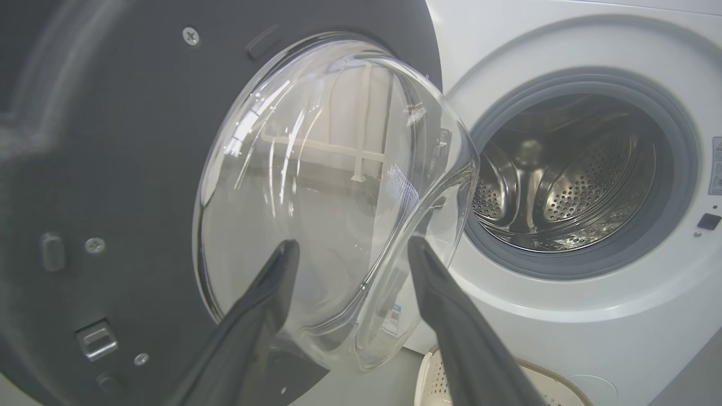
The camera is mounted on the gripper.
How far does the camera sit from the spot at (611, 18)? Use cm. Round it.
32

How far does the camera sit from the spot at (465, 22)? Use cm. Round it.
37

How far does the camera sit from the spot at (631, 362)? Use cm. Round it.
45

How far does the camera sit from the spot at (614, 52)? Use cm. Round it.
33

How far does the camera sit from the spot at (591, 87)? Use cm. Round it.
36

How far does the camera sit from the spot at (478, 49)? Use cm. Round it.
37

